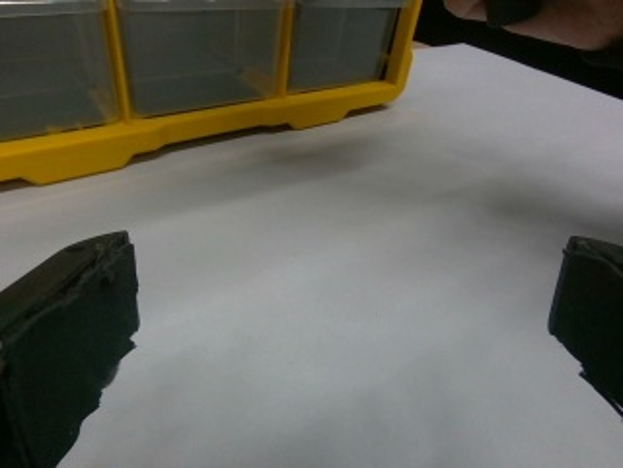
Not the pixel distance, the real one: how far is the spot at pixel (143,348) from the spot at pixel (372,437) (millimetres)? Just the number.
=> 99
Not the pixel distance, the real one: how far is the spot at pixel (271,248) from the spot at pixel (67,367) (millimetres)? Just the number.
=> 168
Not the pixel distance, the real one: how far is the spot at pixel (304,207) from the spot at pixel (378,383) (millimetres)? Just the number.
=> 124
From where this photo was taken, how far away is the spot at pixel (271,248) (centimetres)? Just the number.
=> 23.3
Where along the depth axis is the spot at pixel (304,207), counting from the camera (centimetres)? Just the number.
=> 26.7
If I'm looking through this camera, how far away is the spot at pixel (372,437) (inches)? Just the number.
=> 6.3
